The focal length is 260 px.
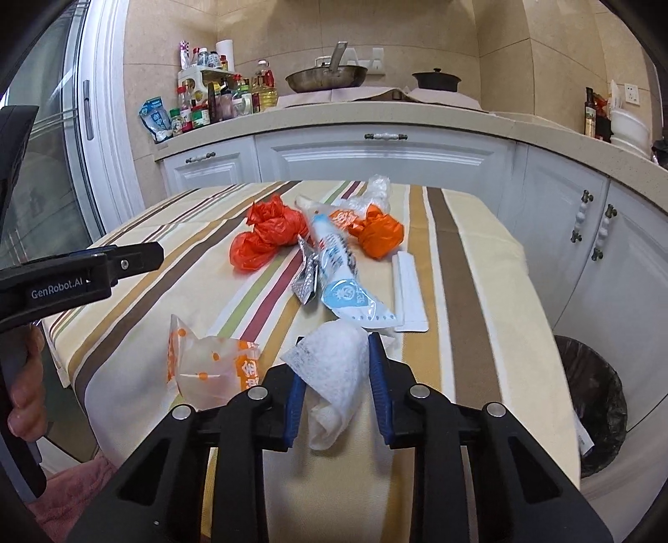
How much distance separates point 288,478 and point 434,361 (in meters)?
0.104

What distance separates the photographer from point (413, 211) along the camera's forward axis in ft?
1.097

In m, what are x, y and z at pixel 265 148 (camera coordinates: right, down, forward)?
(-0.217, -0.399, 0.676)

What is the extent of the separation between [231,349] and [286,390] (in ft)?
0.175

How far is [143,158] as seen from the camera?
0.633 m

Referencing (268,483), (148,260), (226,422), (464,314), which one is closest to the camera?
(226,422)

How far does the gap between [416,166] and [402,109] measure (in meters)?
0.175

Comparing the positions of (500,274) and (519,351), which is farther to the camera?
(500,274)

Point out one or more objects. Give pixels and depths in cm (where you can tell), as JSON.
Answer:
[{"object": "bin", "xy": [593, 405]}, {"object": "white tissue", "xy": [334, 368], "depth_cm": 10.1}]

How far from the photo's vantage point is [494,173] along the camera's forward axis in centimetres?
63.0

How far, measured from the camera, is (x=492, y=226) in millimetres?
293

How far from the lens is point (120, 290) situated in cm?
22.3

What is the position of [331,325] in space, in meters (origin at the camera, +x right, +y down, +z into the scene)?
(-0.003, 0.020, 0.118)

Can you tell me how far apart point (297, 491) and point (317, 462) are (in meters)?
0.018

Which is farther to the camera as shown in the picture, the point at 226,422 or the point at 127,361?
the point at 127,361

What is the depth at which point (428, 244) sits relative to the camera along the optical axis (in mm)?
255

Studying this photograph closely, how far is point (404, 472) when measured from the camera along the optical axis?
0.090 meters

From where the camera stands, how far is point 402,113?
564 mm
